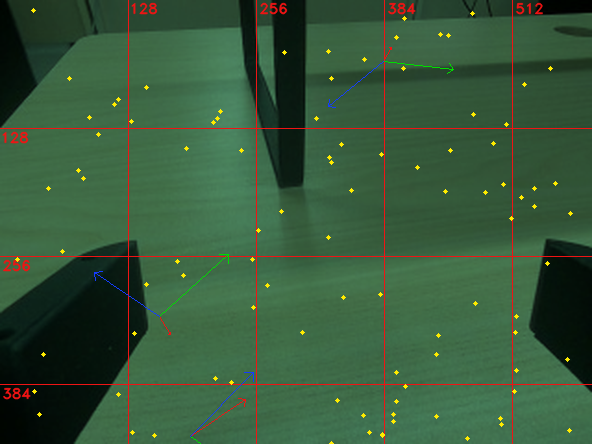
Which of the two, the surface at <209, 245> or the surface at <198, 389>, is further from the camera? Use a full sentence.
When the surface at <209, 245> and the surface at <198, 389> are compared by camera distance, the farther is the surface at <209, 245>.
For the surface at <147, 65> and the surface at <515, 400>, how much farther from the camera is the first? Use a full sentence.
From the camera, the surface at <147, 65> is more distant than the surface at <515, 400> by 27.8 centimetres.
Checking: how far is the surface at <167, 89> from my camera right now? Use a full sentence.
Relative to the camera, the surface at <167, 89> sits at a depth of 36.9 centimetres.
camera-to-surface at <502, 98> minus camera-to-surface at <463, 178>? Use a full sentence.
Compared with the surface at <463, 178>, the surface at <502, 98> is farther from the lens by 10.0 centimetres.
